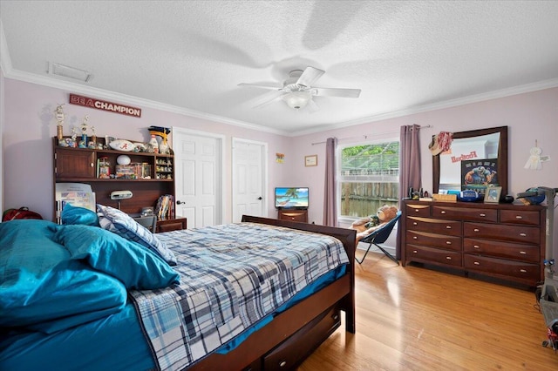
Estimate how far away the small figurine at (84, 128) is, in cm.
299.6
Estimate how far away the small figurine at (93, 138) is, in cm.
302.7
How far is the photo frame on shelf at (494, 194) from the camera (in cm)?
319.3
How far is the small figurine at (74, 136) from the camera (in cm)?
295.1
